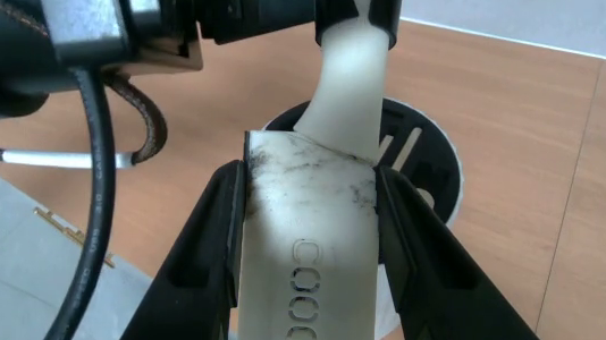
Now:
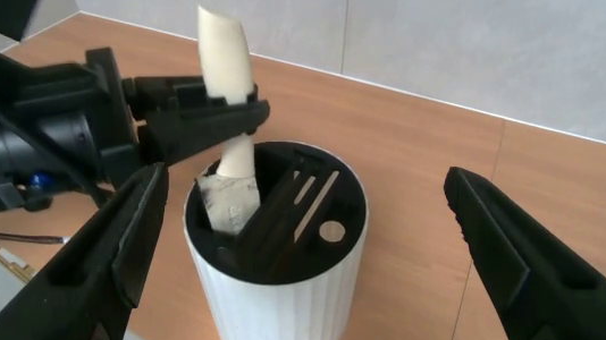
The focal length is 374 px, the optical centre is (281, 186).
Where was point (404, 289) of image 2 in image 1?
[481, 259]
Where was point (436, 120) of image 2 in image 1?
[514, 65]
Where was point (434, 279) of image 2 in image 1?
[515, 248]
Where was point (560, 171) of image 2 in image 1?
out of view
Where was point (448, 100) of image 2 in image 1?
[530, 39]
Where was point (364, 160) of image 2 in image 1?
[429, 113]
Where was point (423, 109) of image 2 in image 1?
[499, 52]
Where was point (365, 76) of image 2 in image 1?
[429, 16]
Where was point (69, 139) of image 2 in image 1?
moved
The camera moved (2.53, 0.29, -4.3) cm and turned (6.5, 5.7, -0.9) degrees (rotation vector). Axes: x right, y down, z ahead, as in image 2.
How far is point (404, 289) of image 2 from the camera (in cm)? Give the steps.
In image 1: (481, 259)
Lens distortion: small
Corrected for the turn = (481, 259) rotated by (-6.5, -5.7, 0.9) degrees = (439, 303)
Disparity in x = 439 - 404 = 35 px
Pixels from centre = 439 - 281 = 158 px
Depth = (focal length * move right - pixels from centre * move ahead) / disparity = (374 * 2.53 - 158 * (-4.3)) / 35 = (946.22 - (-679.4)) / 35 = 1625.62 / 35 = 46.4 cm
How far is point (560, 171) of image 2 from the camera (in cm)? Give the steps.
In image 1: out of view, so can't triangulate
Depth by eye ~ 57.4 cm
